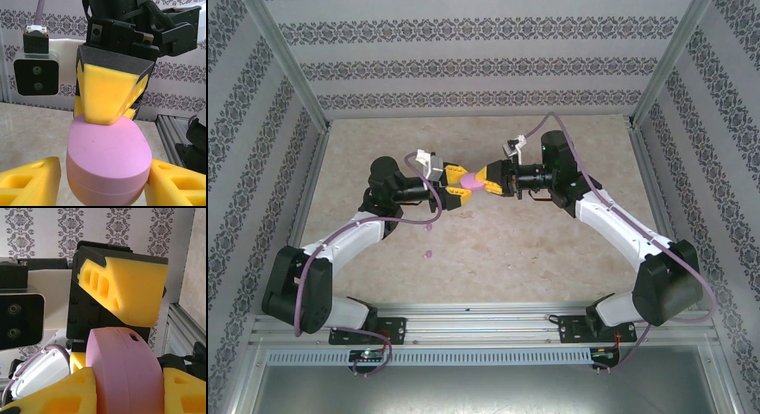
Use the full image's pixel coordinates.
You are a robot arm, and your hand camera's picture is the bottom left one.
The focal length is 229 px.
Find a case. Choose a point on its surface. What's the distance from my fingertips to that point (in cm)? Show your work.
Where the fingertips would meet: at (131, 381), depth ≈ 9.3 cm
Case: at (124, 380), depth ≈ 7.9 cm
Ahead = object depth - fingertip depth = 7.9 - 9.3 = -1.4 cm
Right of the fingertips ≈ -0.3 cm
Down from the fingertips ≈ -0.6 cm
Straight-line distance = √(ahead² + right² + down²) = √((-1.4)² + (-0.3)² + (-0.6)²) = 1.6 cm
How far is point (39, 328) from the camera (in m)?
0.167
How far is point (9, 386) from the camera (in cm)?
39.2
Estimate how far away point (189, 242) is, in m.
0.665
